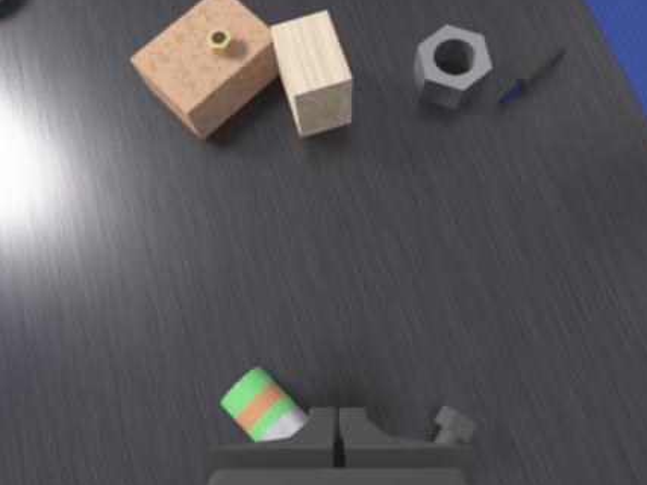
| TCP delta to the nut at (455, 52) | 0.071 meters right; 0.163 meters up; 0.154 meters forward |
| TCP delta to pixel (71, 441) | 0.139 meters left; 0.052 meters down; 0.085 meters forward |
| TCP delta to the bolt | 0.056 meters right; 0.034 meters down; 0.068 meters forward |
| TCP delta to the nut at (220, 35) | 0.066 meters left; 0.166 meters up; 0.132 meters forward |
